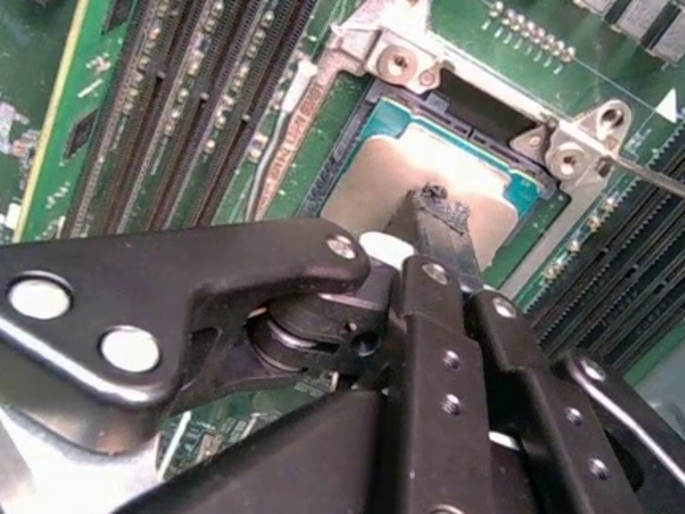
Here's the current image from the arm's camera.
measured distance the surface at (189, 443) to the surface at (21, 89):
11.9 centimetres
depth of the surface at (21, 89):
15.0 centimetres
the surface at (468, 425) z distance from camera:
7.8 centimetres
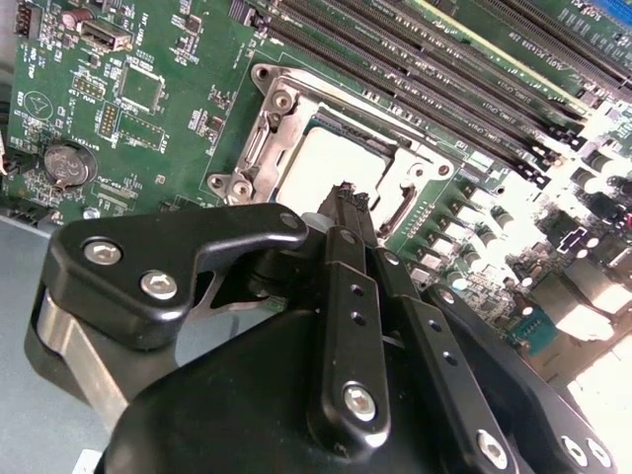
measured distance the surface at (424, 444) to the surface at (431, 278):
15.8 centimetres
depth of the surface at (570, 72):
16.4 centimetres
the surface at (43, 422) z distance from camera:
13.6 centimetres
